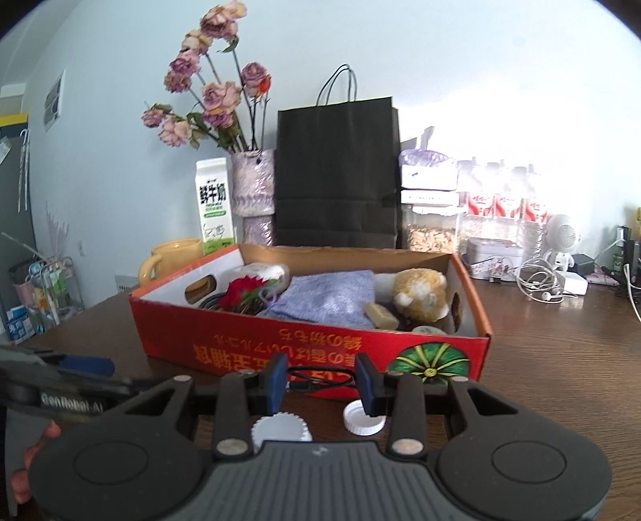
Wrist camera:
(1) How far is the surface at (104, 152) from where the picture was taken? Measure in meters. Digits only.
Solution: 0.942
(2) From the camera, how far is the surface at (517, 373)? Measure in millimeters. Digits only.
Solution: 234
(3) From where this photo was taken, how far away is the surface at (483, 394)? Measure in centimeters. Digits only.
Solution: 7.5
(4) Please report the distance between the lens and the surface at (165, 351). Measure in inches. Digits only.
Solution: 10.7
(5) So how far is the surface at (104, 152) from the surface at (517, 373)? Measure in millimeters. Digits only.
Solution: 1505
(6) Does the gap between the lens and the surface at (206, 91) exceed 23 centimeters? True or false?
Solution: True.
